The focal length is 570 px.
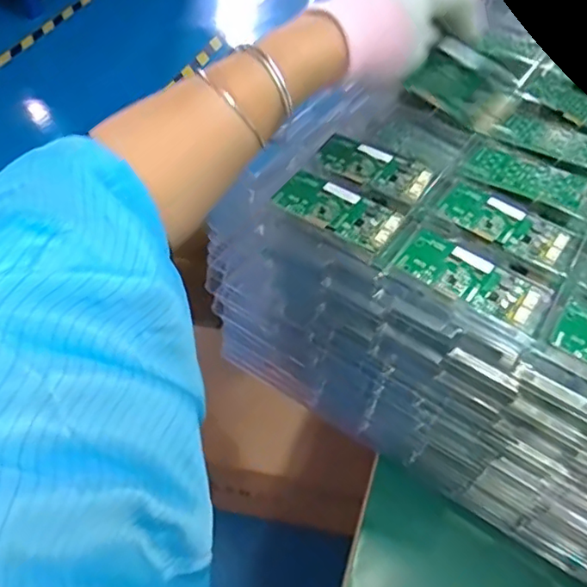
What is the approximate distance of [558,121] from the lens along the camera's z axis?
525 millimetres

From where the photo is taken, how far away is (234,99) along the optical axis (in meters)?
0.35

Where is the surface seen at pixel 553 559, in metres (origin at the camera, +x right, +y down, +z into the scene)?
(0.211, 0.215, 0.459)

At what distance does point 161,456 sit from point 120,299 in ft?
0.23

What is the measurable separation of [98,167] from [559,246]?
0.32 meters

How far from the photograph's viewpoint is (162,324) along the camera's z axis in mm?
269

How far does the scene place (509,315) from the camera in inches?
14.76

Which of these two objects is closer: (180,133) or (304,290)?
(180,133)

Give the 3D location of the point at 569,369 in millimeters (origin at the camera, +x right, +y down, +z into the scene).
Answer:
(175, 48, 358)

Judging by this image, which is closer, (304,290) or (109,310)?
(109,310)

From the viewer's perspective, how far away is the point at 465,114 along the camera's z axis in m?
0.45

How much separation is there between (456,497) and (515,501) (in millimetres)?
71

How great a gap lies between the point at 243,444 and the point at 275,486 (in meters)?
0.10

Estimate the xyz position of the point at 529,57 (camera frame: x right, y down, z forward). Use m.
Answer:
(0.249, -0.249, 0.595)

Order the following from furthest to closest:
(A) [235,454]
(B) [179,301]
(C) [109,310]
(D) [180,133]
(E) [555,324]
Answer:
(A) [235,454] → (E) [555,324] → (D) [180,133] → (B) [179,301] → (C) [109,310]

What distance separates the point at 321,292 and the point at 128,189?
0.542 feet

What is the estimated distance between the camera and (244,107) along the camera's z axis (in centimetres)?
35.5

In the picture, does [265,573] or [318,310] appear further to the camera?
[265,573]

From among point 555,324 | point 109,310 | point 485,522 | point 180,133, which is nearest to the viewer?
point 109,310

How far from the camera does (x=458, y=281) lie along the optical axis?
0.39 metres

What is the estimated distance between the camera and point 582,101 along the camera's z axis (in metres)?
0.55

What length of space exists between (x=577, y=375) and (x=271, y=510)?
2.853ft

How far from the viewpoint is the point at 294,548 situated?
111.0 cm
